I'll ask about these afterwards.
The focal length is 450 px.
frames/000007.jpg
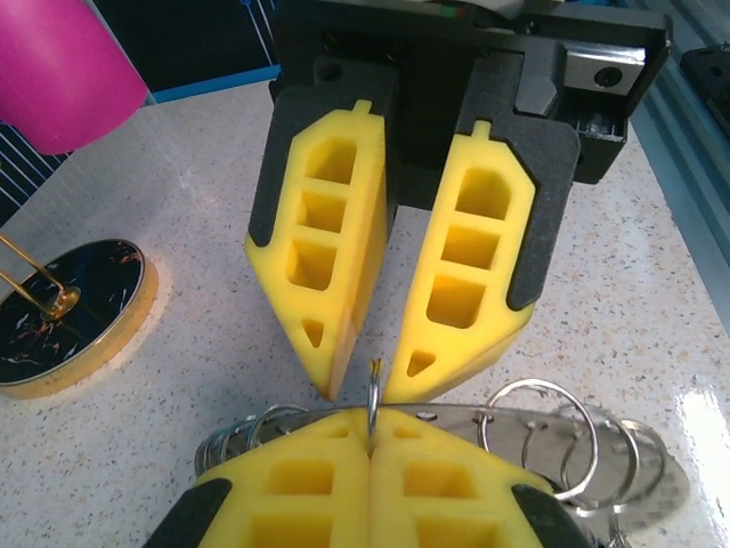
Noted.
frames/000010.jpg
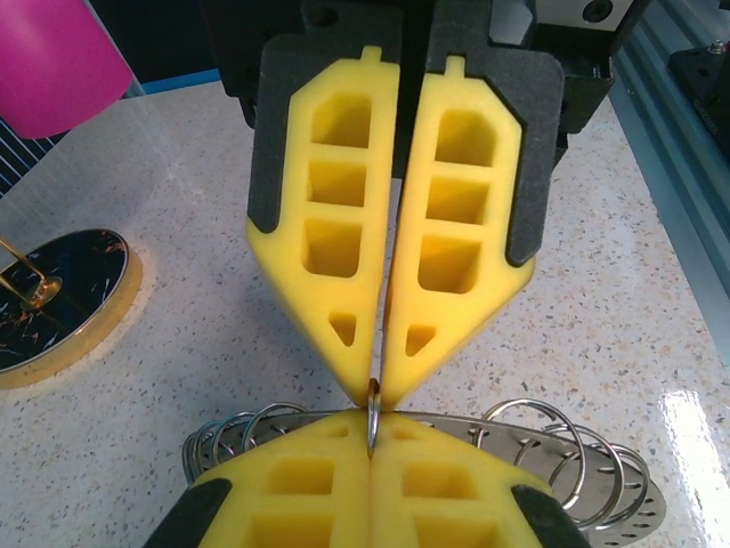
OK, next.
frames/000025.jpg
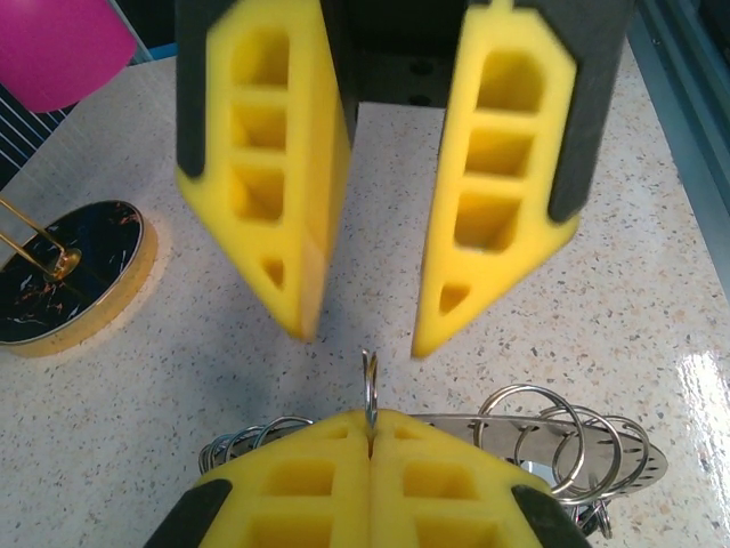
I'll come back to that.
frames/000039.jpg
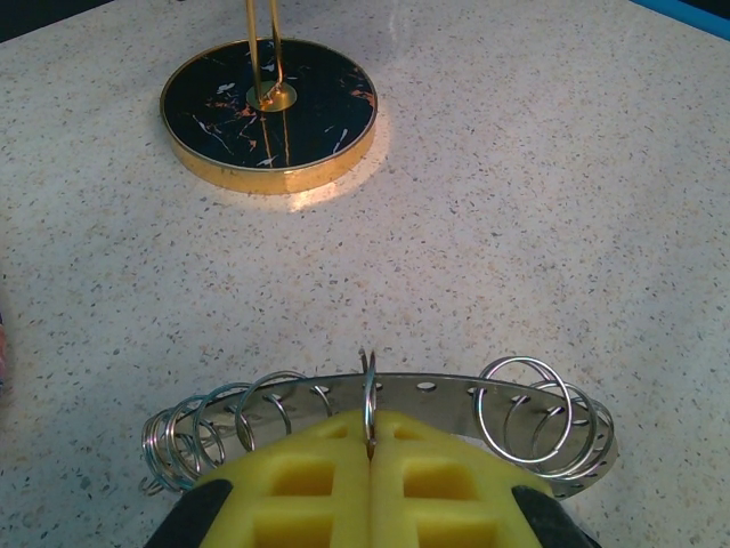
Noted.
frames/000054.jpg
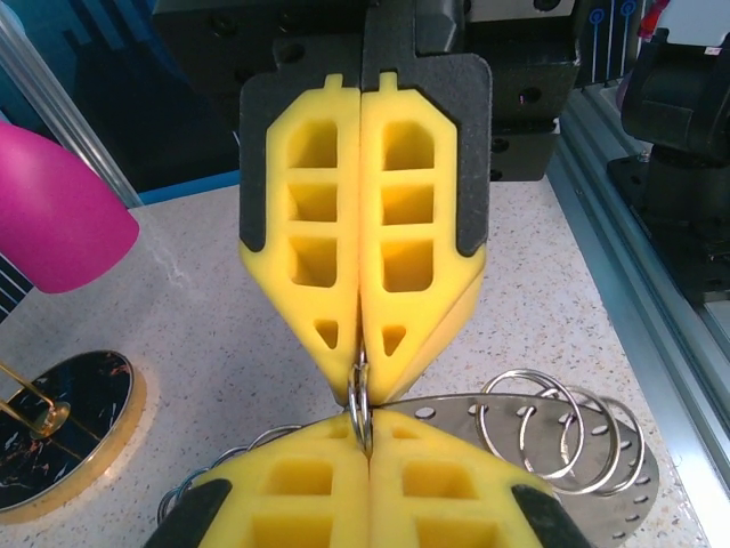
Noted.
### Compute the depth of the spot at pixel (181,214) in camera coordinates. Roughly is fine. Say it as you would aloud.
Six hundred sixty-nine millimetres.

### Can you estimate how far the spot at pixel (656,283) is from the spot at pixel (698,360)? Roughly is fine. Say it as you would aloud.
Seventy-three millimetres.

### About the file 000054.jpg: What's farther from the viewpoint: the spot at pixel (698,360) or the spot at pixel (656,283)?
The spot at pixel (656,283).

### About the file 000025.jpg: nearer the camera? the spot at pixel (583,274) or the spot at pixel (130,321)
The spot at pixel (583,274).

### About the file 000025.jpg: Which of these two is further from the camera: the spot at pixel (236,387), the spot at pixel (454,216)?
The spot at pixel (236,387).

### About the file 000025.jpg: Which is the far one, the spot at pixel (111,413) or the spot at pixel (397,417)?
The spot at pixel (111,413).

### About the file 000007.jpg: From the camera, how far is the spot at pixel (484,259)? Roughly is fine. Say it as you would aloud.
Ninety-eight millimetres.

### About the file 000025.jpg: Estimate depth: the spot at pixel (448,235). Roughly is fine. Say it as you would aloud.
Seventy-seven millimetres.

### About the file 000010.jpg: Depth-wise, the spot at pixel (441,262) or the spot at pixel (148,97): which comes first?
The spot at pixel (441,262).

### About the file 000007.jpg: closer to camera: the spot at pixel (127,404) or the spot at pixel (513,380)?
The spot at pixel (513,380).

